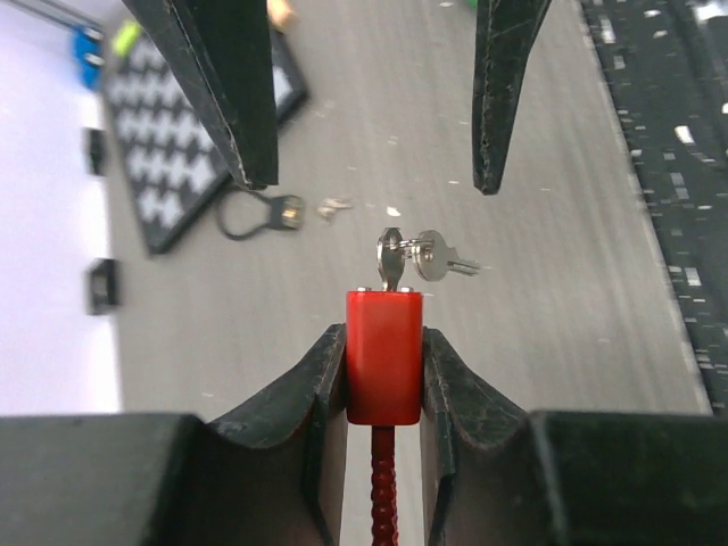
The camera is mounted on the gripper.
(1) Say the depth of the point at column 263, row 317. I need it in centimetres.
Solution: The depth is 53.5 centimetres.
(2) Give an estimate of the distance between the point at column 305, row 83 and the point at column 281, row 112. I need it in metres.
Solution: The distance is about 0.041 metres.
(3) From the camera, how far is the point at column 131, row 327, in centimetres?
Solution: 70.3 centimetres, roughly.
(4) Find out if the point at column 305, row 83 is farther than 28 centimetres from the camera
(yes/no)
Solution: yes
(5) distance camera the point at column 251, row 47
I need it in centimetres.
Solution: About 11.5 centimetres from the camera.
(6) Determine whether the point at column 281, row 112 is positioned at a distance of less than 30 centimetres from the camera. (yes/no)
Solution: no
